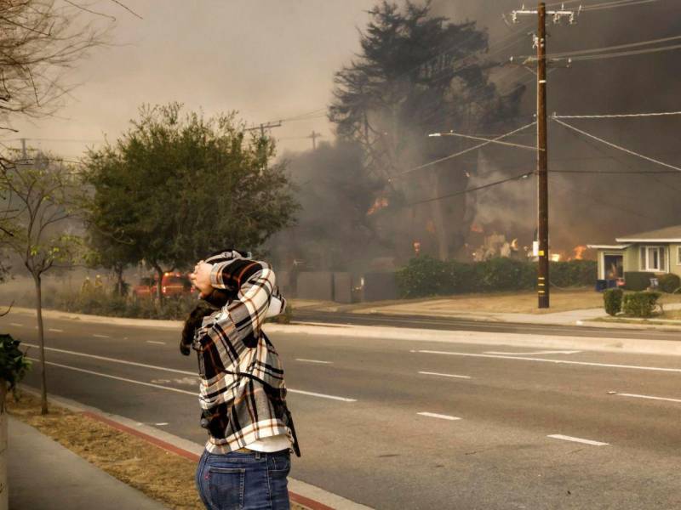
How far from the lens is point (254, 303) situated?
364 centimetres

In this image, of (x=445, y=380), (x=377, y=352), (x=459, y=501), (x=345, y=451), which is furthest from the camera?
(x=377, y=352)

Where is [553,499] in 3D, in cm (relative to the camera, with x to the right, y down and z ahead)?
(167, 191, 702)

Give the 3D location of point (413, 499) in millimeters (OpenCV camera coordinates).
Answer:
(589, 1980, 7266)

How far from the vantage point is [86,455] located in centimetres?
862

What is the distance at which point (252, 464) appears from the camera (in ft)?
11.8

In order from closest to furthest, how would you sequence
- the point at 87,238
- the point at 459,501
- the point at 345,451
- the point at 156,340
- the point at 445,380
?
the point at 459,501 < the point at 345,451 < the point at 445,380 < the point at 156,340 < the point at 87,238

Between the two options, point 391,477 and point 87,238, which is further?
point 87,238

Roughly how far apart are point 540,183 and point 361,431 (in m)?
27.4

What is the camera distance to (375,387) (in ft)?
46.1

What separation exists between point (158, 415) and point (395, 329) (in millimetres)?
13670

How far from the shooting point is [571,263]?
58094 millimetres

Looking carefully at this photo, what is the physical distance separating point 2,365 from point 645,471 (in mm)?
5374

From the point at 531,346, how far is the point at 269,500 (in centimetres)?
1731

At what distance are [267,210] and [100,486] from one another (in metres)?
28.1

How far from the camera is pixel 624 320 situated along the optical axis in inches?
1211

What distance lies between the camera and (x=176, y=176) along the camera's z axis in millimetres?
34719

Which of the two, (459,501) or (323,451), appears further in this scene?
(323,451)

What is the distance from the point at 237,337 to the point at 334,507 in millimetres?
3654

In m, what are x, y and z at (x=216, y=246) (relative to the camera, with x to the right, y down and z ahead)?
(-5.01, -0.33, 36.31)

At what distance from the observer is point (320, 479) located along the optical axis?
802cm

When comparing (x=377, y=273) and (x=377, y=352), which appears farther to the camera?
(x=377, y=273)

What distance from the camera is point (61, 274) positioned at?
6197 cm
